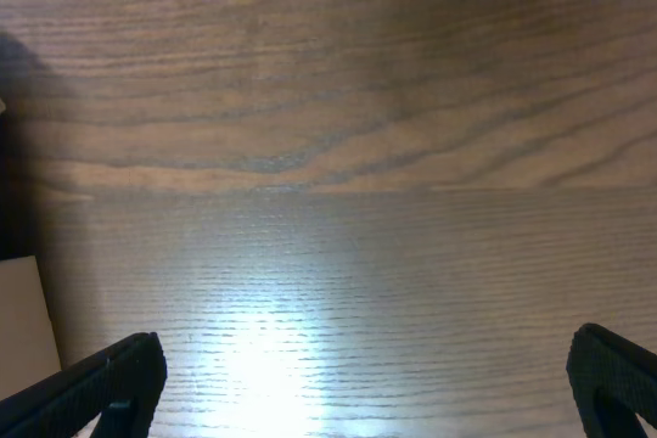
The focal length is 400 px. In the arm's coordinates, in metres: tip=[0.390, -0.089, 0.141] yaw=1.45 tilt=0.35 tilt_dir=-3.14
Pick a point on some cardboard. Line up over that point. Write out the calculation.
Cardboard: pixel (12, 352)
Going straight down, the gripper lands at: (366, 254)
Error right in the image ~ -0.208 m
Error up in the image ~ -0.056 m
Image right, in the arm's axes = (cos(yaw), sin(yaw)) = (cos(1.45), sin(1.45)) = (0.121, 0.993)
Image up, in the arm's axes = (-sin(yaw), cos(yaw)) = (-0.993, 0.121)
Move = error right * image right + error up * image up = -0.208 * (0.121, 0.993) + (-0.056) * (-0.993, 0.121) = (0.030, -0.213) m
New position = tip + move = (0.390, -0.089) + (0.030, -0.213) = (0.420, -0.302) m
Distance to move = sqrt(0.030**2 + (-0.213)**2) = 0.215 m
Already lined up (within 0.02 m)? 0.215 >= 0.02, so no
